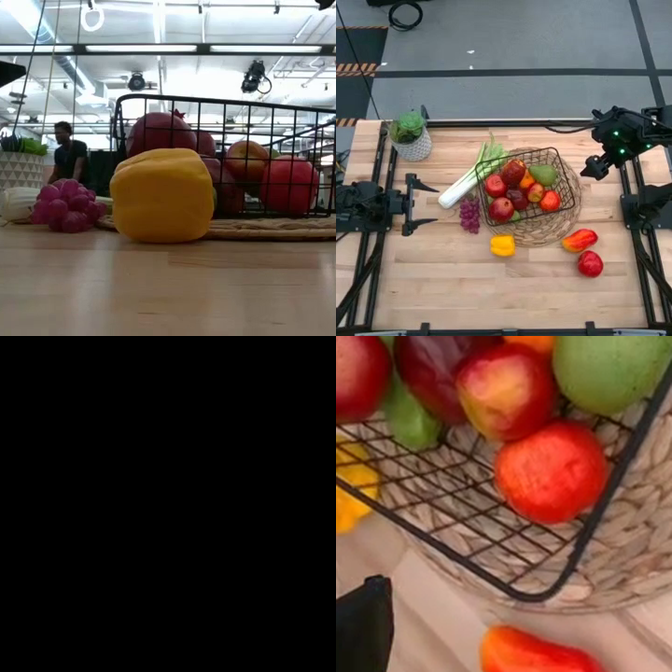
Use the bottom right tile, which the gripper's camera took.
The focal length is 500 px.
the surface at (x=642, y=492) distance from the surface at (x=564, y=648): 13.0 cm
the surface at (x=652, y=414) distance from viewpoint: 24.9 cm
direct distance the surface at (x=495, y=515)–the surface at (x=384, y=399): 12.8 cm
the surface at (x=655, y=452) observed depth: 36.1 cm
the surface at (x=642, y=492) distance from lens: 36.3 cm
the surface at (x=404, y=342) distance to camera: 35.7 cm
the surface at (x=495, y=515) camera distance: 41.3 cm
